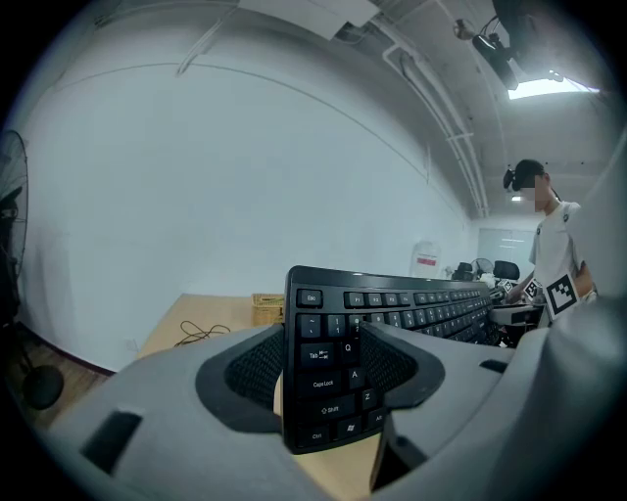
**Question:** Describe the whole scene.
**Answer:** A grey gripper with black textured pads holds one end of a black keyboard above a light wooden table. A person in a white top and dark headgear stands on the right, near some black-and-white square markers. Behind them is a plain white room with pipes along the ceiling and a fan at the left edge.

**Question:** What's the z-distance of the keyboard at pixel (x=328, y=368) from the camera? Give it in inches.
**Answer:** That's 3.7in.

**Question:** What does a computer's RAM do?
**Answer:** It temporarily holds the data and programs the computer is using so they can be reached quickly.

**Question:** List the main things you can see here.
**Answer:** Keyboard, gripper, table, cable, fan, person, chairs, pipes

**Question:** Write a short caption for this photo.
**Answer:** Gripper holding a black keyboard

